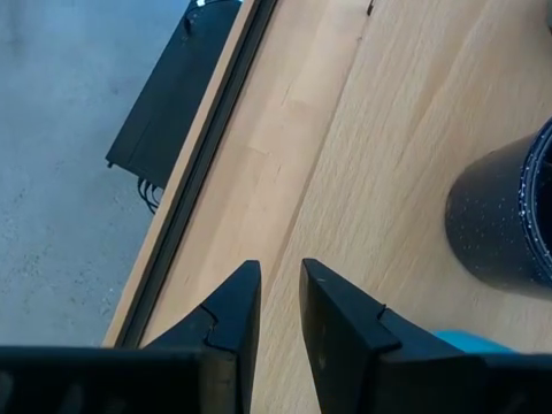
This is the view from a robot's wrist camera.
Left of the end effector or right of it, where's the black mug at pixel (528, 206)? right
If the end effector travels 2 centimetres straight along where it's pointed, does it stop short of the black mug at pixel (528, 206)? Yes
